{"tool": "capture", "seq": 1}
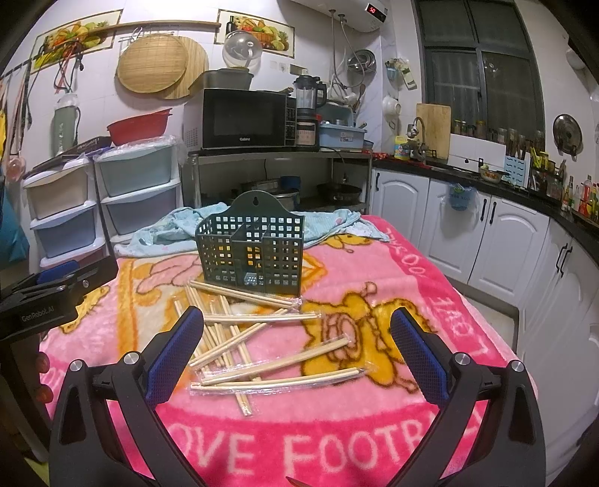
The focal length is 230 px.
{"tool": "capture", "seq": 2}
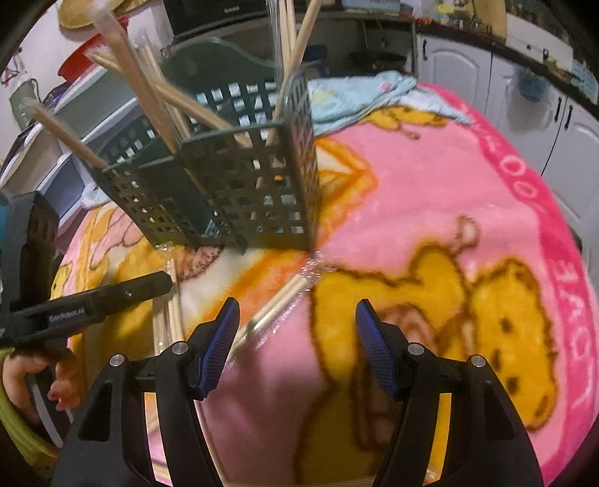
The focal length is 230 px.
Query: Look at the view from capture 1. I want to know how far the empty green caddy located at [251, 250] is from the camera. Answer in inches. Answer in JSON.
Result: {"value_in": 14.0}
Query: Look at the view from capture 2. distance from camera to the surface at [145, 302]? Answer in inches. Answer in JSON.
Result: {"value_in": 6.9}
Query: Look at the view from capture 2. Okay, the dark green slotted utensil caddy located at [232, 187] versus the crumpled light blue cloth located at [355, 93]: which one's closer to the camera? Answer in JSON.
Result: {"value": "dark green slotted utensil caddy"}
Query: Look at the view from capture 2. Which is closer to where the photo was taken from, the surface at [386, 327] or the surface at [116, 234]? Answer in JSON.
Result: {"value": "surface at [386, 327]"}
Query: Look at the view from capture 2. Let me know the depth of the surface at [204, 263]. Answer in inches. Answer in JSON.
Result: {"value_in": 7.4}
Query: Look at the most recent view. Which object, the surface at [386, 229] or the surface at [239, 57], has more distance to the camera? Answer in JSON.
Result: {"value": "surface at [386, 229]"}
